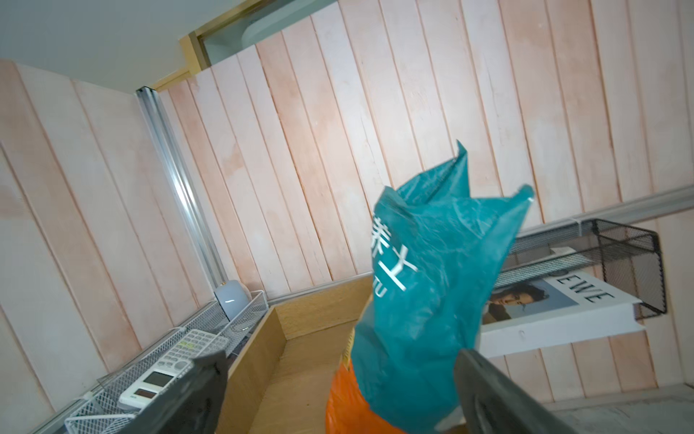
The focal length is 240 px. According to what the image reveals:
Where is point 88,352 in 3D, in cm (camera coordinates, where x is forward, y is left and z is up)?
(38.1, 39.9, -19.2)

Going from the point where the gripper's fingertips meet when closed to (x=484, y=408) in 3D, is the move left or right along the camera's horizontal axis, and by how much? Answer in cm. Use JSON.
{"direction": "right", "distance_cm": 4.6}

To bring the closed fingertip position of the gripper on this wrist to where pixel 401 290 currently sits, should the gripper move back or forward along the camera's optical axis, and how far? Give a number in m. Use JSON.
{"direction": "forward", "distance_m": 0.076}

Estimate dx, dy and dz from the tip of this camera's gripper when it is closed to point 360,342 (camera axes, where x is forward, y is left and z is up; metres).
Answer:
(0.115, -0.017, -0.047)

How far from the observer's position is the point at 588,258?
1.222 ft

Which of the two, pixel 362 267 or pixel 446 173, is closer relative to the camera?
pixel 446 173

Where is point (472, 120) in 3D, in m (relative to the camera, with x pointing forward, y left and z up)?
(0.505, -0.274, 0.198)

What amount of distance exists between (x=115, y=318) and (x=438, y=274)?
551mm

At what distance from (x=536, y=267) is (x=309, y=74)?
556mm

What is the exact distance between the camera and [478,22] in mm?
473

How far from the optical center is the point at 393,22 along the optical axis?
1.627 ft

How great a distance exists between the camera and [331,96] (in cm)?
54.1

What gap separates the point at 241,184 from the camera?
60.9 cm

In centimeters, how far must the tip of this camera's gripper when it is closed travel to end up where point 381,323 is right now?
8.8

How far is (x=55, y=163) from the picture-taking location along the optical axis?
1.328 feet

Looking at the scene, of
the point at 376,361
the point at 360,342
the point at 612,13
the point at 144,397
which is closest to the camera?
the point at 376,361

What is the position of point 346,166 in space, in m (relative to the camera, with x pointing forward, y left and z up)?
(0.562, -0.012, 0.121)

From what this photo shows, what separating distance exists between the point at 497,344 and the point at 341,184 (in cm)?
40.7

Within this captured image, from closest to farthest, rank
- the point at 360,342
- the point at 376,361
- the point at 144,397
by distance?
the point at 376,361 < the point at 360,342 < the point at 144,397

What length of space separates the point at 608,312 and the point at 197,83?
0.883 meters

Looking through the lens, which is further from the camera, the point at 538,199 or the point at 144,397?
the point at 538,199

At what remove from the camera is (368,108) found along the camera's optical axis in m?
0.533

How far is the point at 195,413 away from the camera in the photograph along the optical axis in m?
0.072

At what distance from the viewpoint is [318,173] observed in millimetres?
574

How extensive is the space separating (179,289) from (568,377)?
2.903ft

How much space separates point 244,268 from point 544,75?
779mm

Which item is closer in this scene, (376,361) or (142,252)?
(376,361)
